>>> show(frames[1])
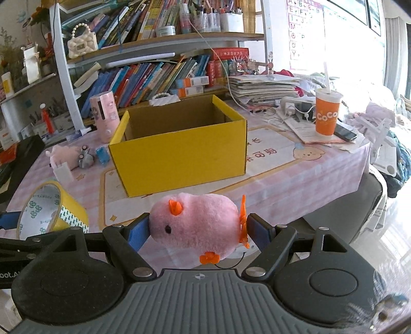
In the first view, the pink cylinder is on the left.
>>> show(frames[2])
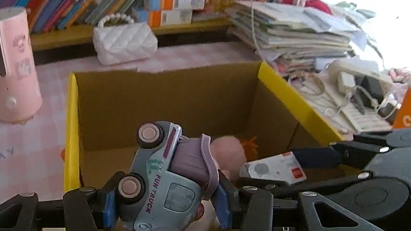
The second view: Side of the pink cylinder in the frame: left.
